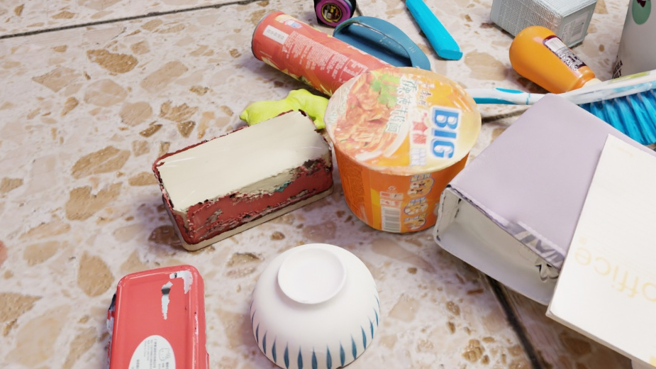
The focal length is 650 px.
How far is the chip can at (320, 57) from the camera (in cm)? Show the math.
Opposite edges: (265, 15), (376, 68)
True size across the line of sight ≈ 14.9 cm
Size in pixels = √((376 - 265)² + (68 - 15)²) = 123 px
Depth = focal length · true size / size in pixels = 650 · 14.9 / 123 = 78.7 cm
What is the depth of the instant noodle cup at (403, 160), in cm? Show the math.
Opposite edges: (402, 67), (402, 232)
True size across the line of sight ≈ 16.8 cm
Size in pixels = 232 - 67 = 165 px
Depth = focal length · true size / size in pixels = 650 · 16.8 / 165 = 66.2 cm
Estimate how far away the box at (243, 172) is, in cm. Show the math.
Opposite edges: (166, 210), (329, 145)
True size across the line of sight ≈ 17.9 cm
Size in pixels = √((329 - 166)² + (210 - 145)²) = 175 px
Depth = focal length · true size / size in pixels = 650 · 17.9 / 175 = 66.5 cm
